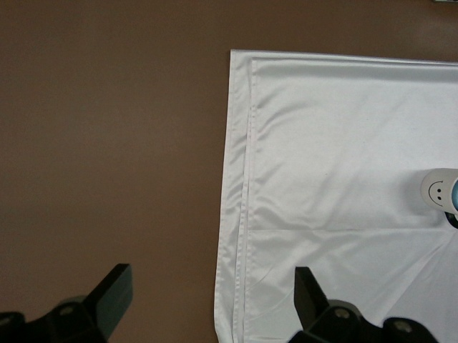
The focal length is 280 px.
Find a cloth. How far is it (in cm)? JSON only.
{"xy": [336, 137], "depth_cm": 57.7}
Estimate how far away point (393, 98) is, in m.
0.570
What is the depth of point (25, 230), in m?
0.590
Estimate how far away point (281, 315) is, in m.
0.607
